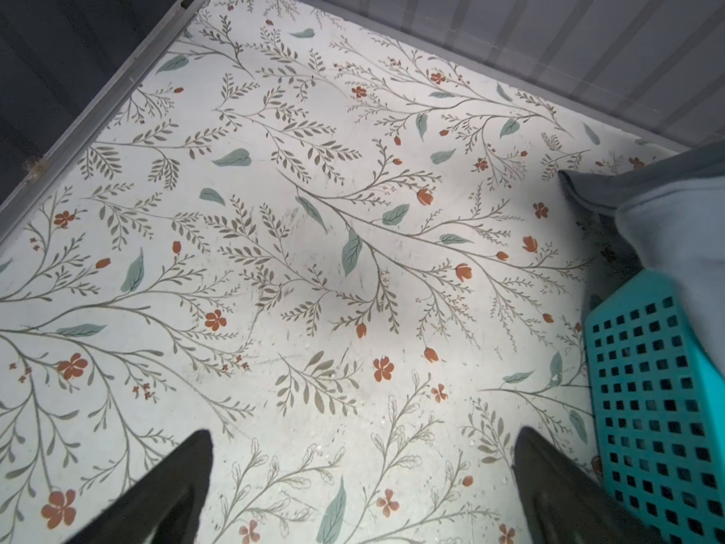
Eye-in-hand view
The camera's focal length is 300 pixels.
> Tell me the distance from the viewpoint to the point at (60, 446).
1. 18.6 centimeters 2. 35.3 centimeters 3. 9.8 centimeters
1
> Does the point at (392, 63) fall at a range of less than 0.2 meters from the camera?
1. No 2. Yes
1
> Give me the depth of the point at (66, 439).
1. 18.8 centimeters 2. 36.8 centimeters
1
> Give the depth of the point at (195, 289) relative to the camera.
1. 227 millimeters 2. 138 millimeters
1
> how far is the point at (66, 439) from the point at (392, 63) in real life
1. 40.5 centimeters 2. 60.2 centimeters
1
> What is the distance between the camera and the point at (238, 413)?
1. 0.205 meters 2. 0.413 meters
1
